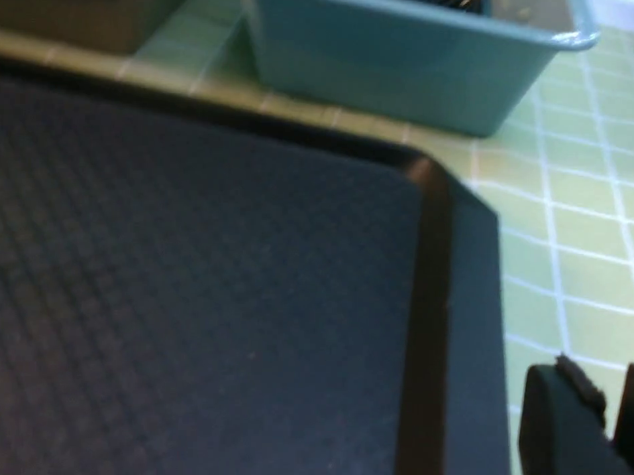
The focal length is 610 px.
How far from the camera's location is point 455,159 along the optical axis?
1.296 feet

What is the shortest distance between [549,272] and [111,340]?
0.222 meters

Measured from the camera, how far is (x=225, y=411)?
0.247 meters

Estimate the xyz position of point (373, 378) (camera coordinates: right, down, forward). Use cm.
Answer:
(2.4, 6.1, 26.0)

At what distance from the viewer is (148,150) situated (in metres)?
0.367

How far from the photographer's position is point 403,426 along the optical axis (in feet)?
0.799

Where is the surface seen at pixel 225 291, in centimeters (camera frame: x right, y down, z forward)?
(-4.3, 2.6, 29.3)

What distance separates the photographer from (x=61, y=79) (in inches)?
15.35

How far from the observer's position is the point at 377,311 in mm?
288

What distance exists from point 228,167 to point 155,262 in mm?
81

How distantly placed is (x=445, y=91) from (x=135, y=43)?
21.0cm

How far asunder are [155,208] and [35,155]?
79 mm

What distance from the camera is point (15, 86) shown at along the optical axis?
39.7 cm

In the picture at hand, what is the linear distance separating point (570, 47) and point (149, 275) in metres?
0.264

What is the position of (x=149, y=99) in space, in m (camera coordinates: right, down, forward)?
(-0.100, -0.083, 0.380)

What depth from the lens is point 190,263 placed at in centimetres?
30.5

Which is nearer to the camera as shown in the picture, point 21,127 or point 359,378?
point 359,378

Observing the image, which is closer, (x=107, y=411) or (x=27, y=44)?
(x=107, y=411)

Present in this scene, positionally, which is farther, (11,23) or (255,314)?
(11,23)

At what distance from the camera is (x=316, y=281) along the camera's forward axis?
30.0cm

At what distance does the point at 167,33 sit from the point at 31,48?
9.0cm
